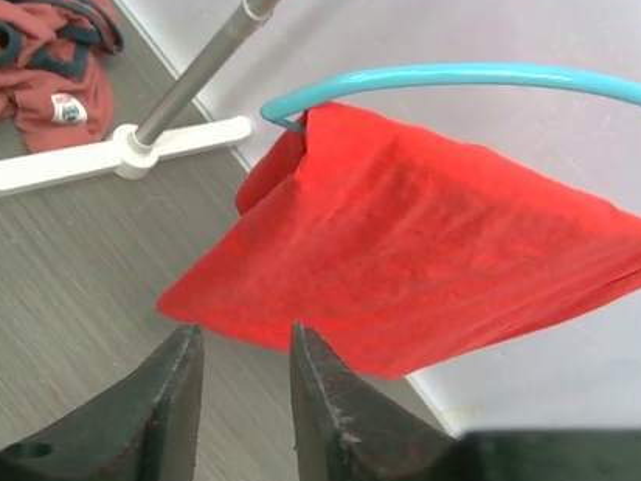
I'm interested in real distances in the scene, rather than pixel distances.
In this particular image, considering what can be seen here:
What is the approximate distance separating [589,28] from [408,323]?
32.4cm

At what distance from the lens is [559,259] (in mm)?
443

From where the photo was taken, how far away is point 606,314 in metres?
0.689

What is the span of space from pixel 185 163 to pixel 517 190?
0.470 m

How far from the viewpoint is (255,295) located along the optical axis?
1.434 ft

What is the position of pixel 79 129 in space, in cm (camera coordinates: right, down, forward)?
(-25.8, -11.9, 63.4)

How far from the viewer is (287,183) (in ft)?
1.093

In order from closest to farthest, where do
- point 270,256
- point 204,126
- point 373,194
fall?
point 373,194 < point 270,256 < point 204,126

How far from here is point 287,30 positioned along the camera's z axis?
2.385ft

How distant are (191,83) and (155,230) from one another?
17.7 centimetres

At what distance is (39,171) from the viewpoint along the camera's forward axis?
0.581 metres

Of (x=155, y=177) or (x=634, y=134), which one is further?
(x=155, y=177)

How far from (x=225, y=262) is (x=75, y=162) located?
0.296 metres

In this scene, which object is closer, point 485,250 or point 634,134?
point 485,250

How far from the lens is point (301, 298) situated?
0.452 meters

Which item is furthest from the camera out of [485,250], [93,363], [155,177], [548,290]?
[155,177]

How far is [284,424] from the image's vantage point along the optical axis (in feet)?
2.188

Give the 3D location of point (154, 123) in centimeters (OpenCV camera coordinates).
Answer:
(-17.3, -12.2, 62.6)

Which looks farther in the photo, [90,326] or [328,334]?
[90,326]

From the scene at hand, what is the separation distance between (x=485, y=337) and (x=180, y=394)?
47.9cm

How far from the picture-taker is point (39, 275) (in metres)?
0.555

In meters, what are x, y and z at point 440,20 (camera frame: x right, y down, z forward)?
(0.120, -0.223, 0.643)

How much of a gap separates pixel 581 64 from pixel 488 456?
63.7 cm
